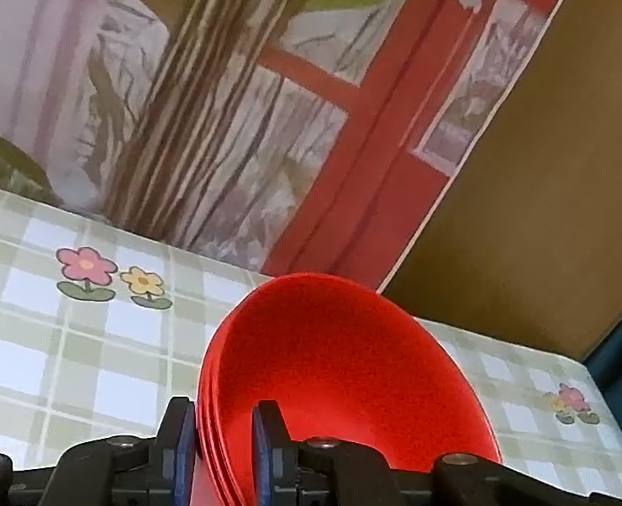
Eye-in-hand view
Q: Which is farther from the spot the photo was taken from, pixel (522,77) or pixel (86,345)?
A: pixel (522,77)
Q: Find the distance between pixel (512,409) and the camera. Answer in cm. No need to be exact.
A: 49 centimetres
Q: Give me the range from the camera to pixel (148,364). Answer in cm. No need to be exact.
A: 35 centimetres
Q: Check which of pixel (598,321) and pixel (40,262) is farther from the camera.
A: pixel (598,321)
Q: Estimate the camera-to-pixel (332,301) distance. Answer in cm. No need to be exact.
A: 22 centimetres
